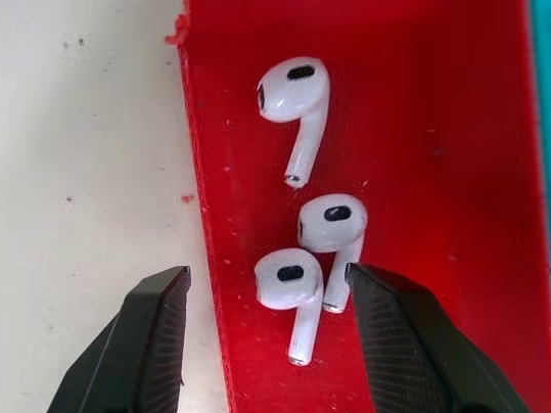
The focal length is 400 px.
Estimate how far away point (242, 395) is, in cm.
12.4
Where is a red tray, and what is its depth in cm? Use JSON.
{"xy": [430, 138], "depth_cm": 12.1}
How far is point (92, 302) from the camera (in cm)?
12.7
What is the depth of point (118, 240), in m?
0.126
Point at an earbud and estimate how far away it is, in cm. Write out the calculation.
Pixel: (293, 89)
Edges: (293, 58), (293, 187)
Apparent size = 187 - 58 = 129 px
True size ≈ 3.5 cm
Distance from the camera = focal length * true size / apparent size = 400 * 3.5 / 129 = 10.9 cm
